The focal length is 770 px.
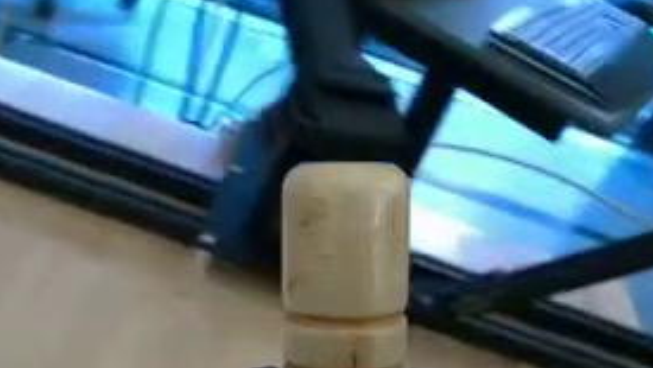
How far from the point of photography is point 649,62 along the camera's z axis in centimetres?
115.7

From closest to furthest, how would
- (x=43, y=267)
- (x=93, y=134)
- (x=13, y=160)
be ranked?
(x=43, y=267) → (x=13, y=160) → (x=93, y=134)

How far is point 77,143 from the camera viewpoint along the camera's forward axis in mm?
617

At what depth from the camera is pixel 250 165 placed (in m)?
0.65

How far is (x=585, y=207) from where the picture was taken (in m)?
2.98

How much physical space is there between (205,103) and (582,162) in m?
1.65

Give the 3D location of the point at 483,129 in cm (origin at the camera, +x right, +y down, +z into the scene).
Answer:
(61.3, -20.9, 315.5)

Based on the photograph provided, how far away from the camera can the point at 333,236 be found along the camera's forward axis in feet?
0.34

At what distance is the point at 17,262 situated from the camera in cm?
51.0

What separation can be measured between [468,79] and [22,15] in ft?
6.93

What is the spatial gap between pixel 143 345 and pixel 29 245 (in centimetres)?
11.6

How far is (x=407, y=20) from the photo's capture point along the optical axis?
3.349ft

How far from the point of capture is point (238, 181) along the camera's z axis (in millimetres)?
624

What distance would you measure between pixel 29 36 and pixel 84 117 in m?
2.11

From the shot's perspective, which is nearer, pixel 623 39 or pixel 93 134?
pixel 93 134

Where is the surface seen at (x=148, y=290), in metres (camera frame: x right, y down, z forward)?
(-0.127, 0.075, 0.531)

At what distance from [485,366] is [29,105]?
0.44 metres

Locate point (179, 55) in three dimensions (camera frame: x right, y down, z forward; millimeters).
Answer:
(-540, -460, 2821)

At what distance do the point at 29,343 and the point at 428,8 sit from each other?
2.454 feet

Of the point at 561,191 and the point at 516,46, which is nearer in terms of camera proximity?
the point at 516,46

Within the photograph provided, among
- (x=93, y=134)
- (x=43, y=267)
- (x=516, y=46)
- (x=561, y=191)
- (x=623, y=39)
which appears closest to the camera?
(x=43, y=267)

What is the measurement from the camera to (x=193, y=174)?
637 mm
